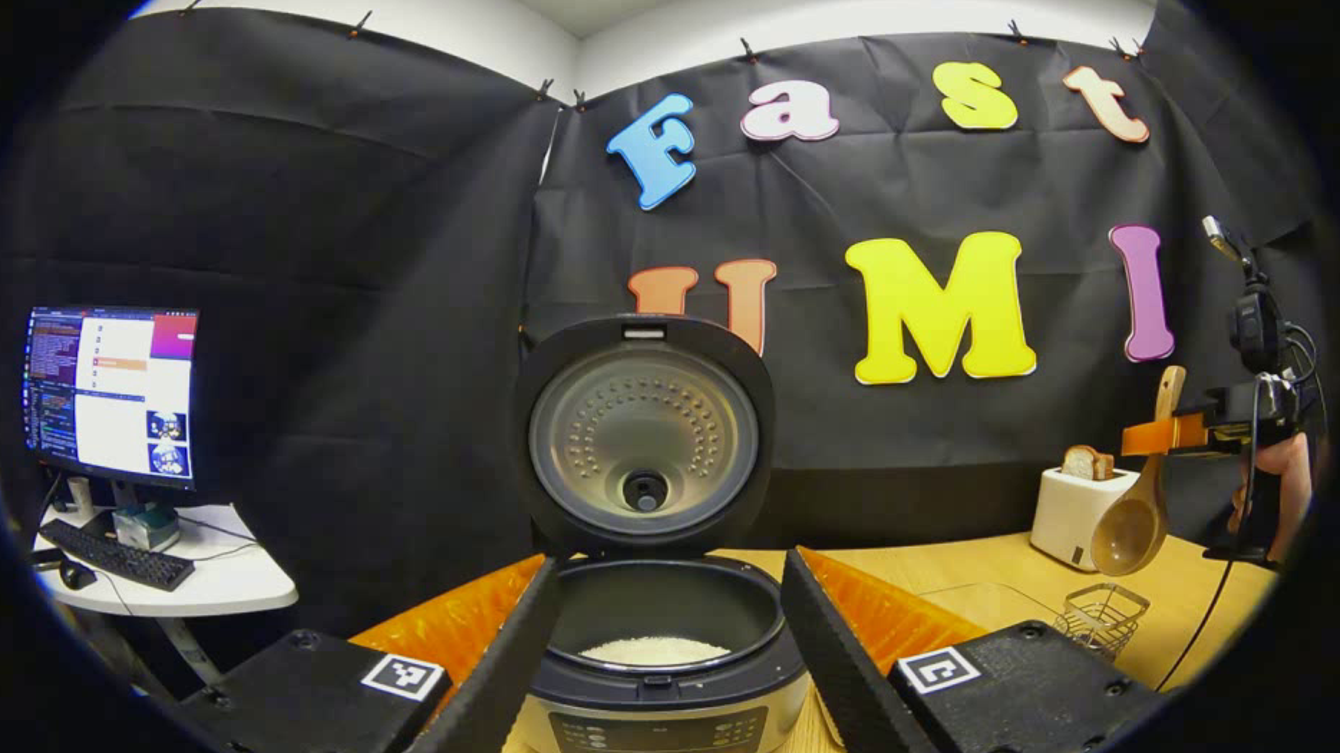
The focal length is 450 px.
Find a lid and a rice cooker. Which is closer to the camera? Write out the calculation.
Lid: at (643, 405), depth ≈ 35.8 cm
Rice cooker: at (669, 684), depth ≈ 18.2 cm
Depths: 18.2 < 35.8
Closer to the camera: rice cooker
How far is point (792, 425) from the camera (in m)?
0.77
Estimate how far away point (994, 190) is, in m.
0.61
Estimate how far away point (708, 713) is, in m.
0.16
